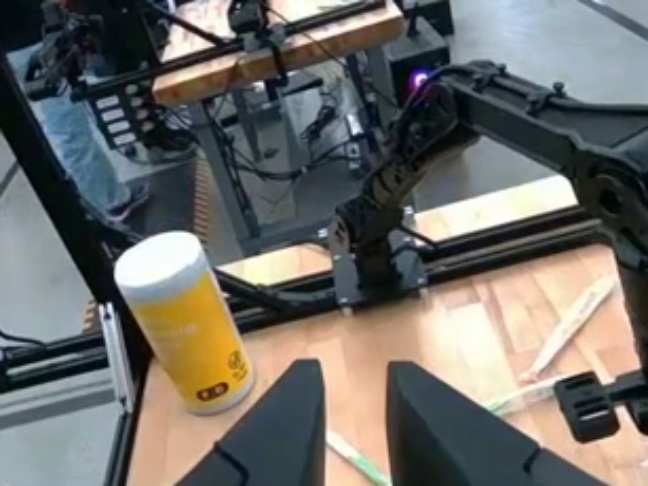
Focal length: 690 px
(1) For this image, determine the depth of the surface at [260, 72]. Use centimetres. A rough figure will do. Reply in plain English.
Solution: From where the picture was taken, the surface at [260, 72] is about 207 cm away.
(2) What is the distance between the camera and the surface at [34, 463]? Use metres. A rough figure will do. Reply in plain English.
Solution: Relative to the camera, the surface at [34, 463] sits at a depth of 2.06 m.
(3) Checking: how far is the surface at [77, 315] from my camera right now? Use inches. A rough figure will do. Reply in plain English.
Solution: From where the picture was taken, the surface at [77, 315] is about 107 in away.
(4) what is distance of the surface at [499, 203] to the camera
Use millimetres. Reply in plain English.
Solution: Seen from the camera, the surface at [499, 203] lies at a depth of 1070 mm.
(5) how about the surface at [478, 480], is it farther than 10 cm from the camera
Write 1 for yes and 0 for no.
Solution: 0
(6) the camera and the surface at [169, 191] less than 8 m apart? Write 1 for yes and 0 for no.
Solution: 1
